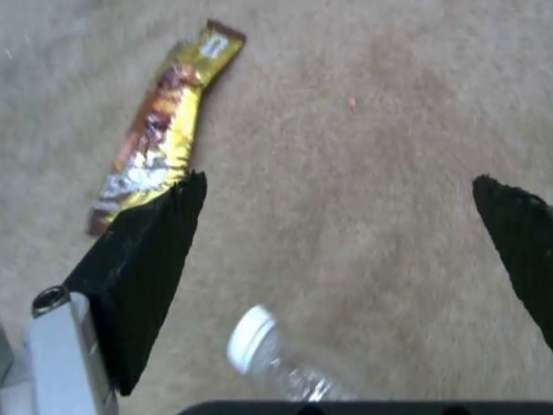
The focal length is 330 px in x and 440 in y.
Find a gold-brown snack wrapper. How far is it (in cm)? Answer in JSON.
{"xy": [165, 130], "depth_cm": 29.8}
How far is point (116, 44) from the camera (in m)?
0.369
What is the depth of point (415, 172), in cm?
30.0
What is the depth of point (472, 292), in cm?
25.6
